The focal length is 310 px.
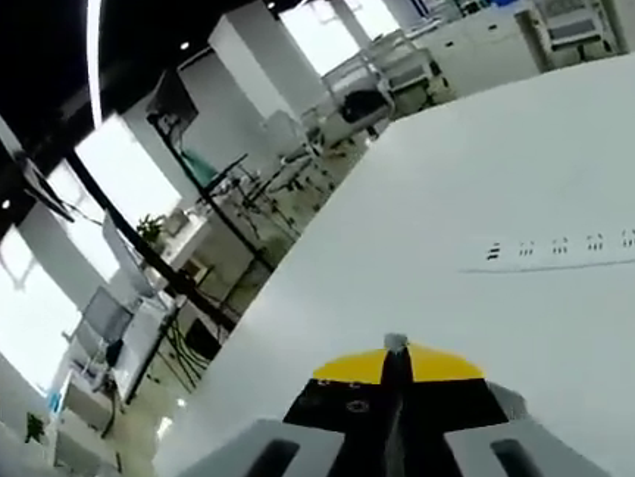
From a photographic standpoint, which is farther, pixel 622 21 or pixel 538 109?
pixel 622 21

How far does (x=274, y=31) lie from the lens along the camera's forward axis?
3.807 metres

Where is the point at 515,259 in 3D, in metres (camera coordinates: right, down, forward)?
(0.227, 0.029, 0.310)

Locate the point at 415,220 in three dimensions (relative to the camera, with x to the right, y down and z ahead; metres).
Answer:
(0.164, -0.030, 0.506)

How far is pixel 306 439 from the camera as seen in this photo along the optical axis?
0.200ft

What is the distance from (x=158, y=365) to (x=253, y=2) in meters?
5.010

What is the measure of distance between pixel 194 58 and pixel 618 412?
18.673 ft

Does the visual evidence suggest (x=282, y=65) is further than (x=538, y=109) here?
Yes

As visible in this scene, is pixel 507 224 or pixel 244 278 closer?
pixel 507 224

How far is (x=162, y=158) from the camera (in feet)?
13.911

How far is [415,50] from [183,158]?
6.650 ft

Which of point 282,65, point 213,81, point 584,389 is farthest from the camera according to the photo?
point 213,81

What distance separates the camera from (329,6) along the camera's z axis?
493.0 cm

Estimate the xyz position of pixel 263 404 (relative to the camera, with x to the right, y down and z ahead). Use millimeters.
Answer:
(-93, 248, 422)

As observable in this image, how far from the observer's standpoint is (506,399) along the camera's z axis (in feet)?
0.677

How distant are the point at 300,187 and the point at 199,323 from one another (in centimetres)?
179.3

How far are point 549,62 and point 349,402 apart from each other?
114.37 inches

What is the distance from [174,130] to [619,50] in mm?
3283

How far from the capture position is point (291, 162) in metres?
3.285

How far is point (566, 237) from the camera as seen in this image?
10.69 inches

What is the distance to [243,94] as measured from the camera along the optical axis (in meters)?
4.645

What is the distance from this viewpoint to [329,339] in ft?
1.430

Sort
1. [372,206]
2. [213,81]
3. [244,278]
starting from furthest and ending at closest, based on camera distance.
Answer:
[213,81]
[244,278]
[372,206]
